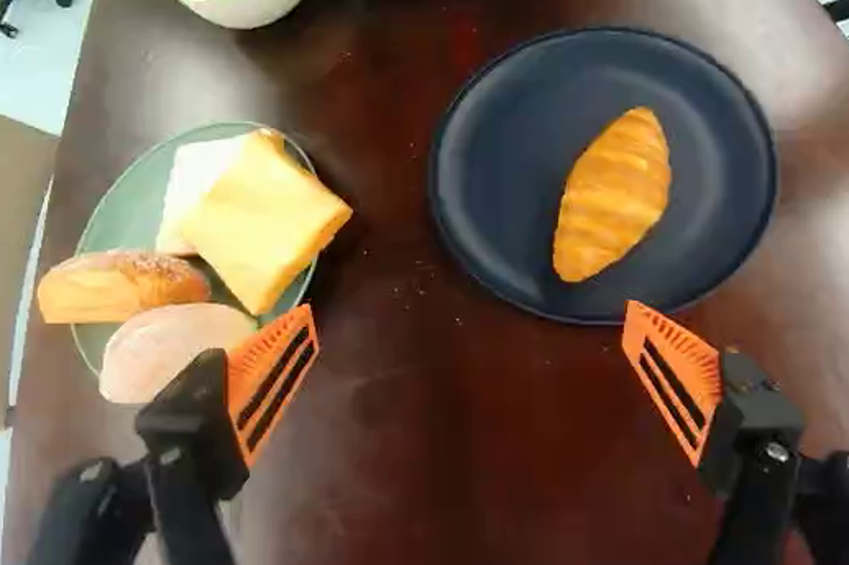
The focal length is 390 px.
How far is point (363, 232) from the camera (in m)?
0.344
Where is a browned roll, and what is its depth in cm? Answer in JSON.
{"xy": [123, 284], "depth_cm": 30.1}
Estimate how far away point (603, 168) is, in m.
0.268
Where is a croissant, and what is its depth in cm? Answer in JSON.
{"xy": [611, 196], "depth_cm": 26.2}
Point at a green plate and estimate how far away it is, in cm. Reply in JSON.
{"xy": [102, 212], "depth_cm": 38.2}
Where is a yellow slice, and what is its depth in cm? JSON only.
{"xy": [265, 224], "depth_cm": 31.4}
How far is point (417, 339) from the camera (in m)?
0.303
